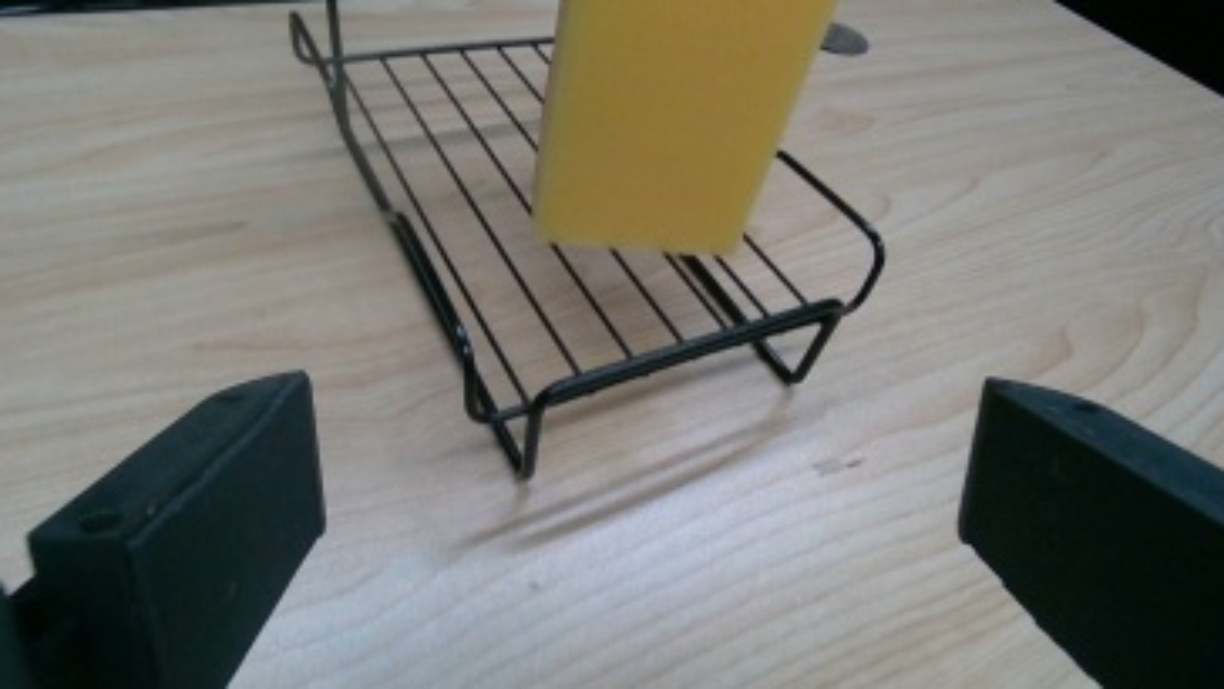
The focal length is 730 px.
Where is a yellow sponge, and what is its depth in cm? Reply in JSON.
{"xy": [691, 35], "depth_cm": 19.2}
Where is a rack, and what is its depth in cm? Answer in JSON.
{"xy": [566, 320], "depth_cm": 26.8}
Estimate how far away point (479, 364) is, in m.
0.249
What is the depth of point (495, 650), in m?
0.188
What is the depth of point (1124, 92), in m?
0.481
